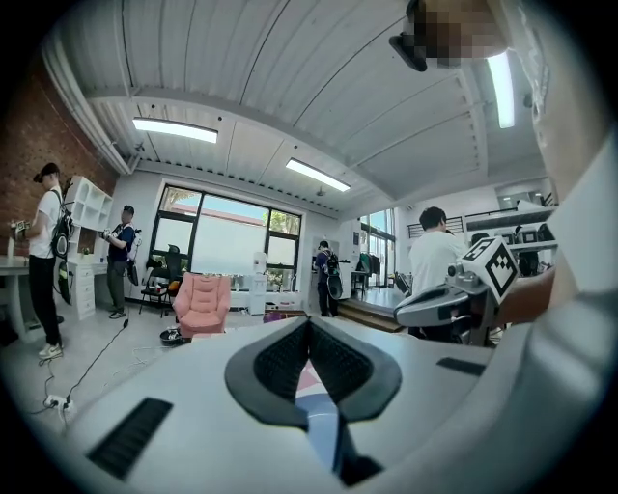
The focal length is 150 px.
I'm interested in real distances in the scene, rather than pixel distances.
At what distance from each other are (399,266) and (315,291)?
336.3 cm

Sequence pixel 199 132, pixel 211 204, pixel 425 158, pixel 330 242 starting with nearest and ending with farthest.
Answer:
1. pixel 199 132
2. pixel 425 158
3. pixel 211 204
4. pixel 330 242

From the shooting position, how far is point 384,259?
507.3 centimetres

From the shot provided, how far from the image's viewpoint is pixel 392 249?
5097mm

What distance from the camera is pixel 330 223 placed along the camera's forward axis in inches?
180.40

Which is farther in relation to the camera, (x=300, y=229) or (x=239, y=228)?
(x=300, y=229)

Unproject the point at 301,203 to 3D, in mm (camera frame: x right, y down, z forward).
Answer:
(-172, -1188, 3949)

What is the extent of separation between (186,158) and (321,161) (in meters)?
2.62

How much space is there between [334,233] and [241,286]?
10.215ft

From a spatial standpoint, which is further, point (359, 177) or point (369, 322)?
point (369, 322)

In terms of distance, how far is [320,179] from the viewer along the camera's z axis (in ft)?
7.52

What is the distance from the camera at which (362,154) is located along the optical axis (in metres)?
2.07

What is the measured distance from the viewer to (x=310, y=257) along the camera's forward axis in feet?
11.72

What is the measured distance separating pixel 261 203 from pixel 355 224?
3249mm

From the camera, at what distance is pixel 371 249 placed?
5.00 meters

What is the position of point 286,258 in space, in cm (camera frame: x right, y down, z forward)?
(-60.0, 34.4, 399.9)

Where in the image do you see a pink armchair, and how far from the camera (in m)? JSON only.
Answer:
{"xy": [202, 301], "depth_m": 1.584}

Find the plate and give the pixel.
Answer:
(319,425)

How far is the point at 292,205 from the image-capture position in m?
3.81
